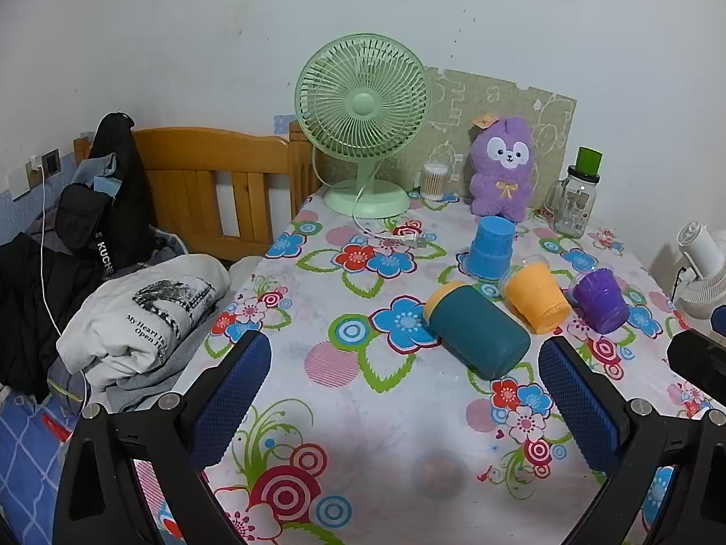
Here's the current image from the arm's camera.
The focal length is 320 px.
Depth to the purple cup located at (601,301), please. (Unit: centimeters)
36.0 cm

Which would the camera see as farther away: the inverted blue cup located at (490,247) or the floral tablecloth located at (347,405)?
the inverted blue cup

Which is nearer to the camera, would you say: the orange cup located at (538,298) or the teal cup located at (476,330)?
the teal cup

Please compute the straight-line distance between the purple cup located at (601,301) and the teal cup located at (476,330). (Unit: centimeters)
19.5 cm

